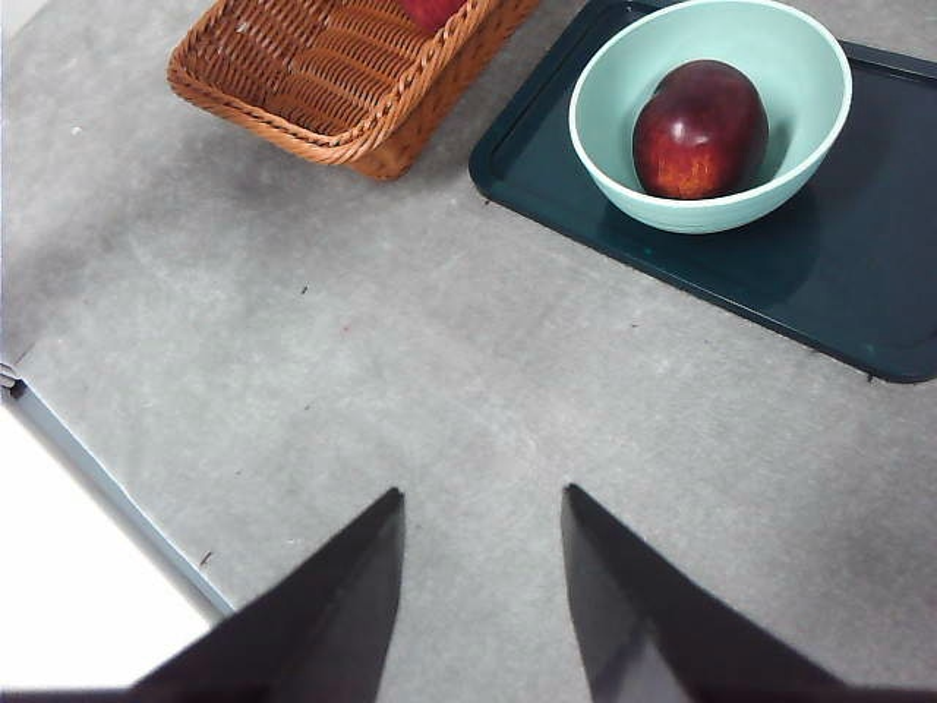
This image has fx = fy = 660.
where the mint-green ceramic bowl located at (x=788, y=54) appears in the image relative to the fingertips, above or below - above
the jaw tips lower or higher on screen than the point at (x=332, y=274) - lower
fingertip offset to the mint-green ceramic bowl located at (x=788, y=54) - 144 mm right / 89 mm up / 236 mm forward
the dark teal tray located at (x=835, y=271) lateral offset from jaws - 162 mm right
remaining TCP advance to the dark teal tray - 192 mm
